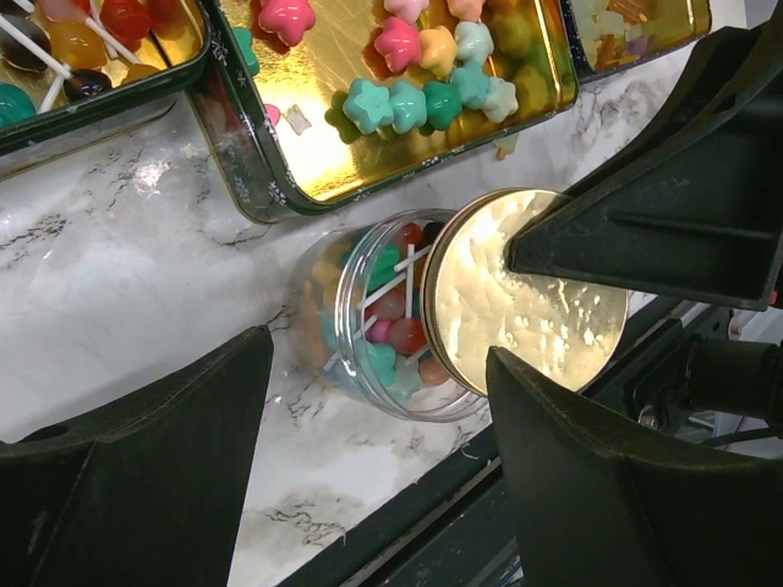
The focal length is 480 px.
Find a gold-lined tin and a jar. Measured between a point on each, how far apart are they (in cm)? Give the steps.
Gold-lined tin: pixel (333, 162), depth ~ 21.8 cm
Jar: pixel (355, 275), depth ~ 17.1 cm
Gap in the image plane ~ 5.6 cm
Depth gap = 21.8 - 17.1 = 4.7 cm
Total distance = sqrt(gap in the image plane**2 + depth gap**2) = sqrt(5.6**2 + 4.7**2) = 7.3 cm
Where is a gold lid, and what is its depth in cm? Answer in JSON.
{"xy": [560, 324], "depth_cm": 18.2}
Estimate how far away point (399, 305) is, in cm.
17.6
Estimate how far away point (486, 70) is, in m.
0.269
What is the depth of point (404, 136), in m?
0.241
